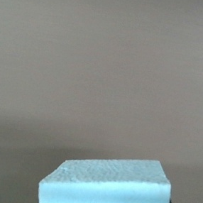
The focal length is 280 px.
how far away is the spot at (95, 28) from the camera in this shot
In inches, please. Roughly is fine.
I'd estimate 11 inches.

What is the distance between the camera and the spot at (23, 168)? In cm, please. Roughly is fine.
Its depth is about 31 centimeters.

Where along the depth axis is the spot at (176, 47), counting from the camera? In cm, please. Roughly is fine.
Depth: 29 centimeters.

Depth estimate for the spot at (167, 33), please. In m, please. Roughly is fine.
0.29 meters, roughly.

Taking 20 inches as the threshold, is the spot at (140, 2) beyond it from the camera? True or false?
False

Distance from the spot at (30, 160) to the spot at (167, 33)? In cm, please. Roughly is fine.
About 20 centimeters apart.

